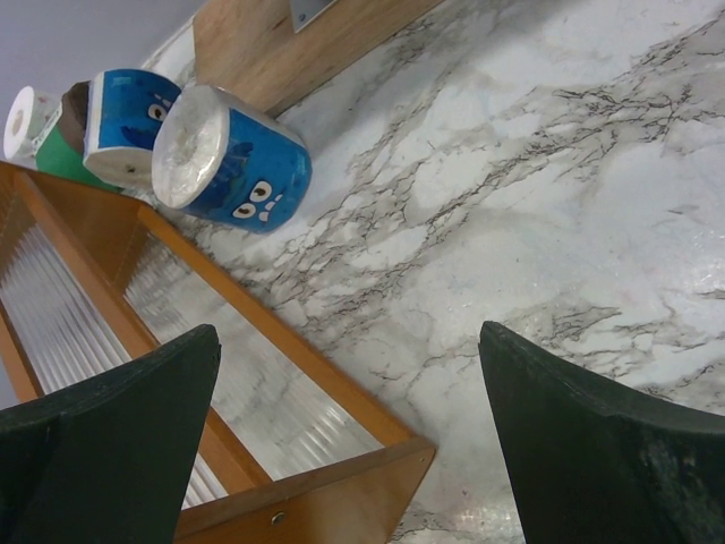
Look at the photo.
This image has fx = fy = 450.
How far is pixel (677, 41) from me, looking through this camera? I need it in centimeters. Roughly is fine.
About 27 centimeters from the camera.
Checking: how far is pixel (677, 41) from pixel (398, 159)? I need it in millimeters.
Straight line: 200 millimeters.
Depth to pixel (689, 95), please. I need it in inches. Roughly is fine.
Pixel (689, 95) sits about 10 inches away.
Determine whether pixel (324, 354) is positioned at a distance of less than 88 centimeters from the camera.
yes
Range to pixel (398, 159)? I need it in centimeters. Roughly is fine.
The camera is 38 centimeters from pixel (398, 159).
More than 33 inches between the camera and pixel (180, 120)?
no
